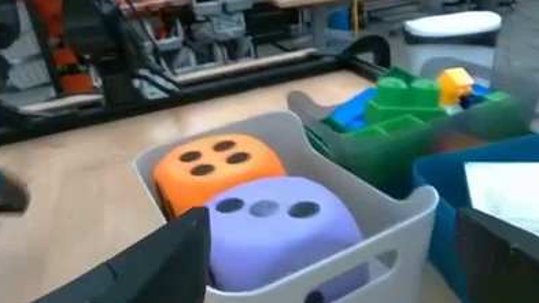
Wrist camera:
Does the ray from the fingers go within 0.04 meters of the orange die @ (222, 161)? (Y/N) N.
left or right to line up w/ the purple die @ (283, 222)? left
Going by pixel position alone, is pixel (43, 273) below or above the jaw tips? Below.
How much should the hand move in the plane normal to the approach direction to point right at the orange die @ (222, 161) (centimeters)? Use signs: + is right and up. [-6.0, -5.8]
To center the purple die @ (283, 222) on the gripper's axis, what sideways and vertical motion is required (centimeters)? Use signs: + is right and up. [-1.6, -6.1]
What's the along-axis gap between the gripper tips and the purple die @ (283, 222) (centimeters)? 10.7
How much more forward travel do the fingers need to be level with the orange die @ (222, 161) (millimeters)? 187
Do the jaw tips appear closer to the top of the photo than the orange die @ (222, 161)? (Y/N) N.
